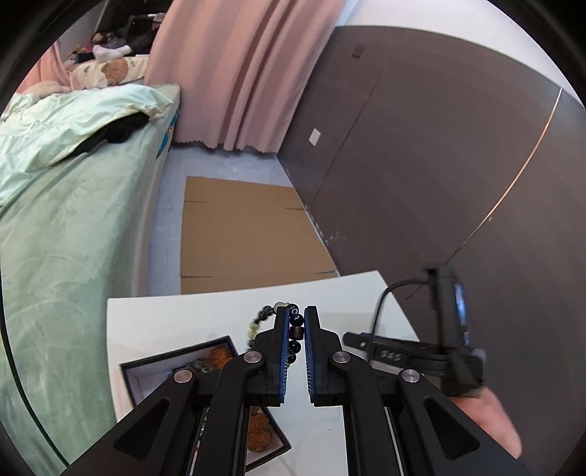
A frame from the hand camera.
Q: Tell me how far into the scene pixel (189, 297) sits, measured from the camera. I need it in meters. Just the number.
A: 0.248
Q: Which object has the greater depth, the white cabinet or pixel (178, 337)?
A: Not in frame
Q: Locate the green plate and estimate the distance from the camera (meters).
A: No green plate in view
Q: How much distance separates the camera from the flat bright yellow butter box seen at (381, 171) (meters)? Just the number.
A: Not found
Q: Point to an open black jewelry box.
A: (139, 381)
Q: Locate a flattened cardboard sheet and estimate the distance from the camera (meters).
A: (249, 234), 1.003 metres
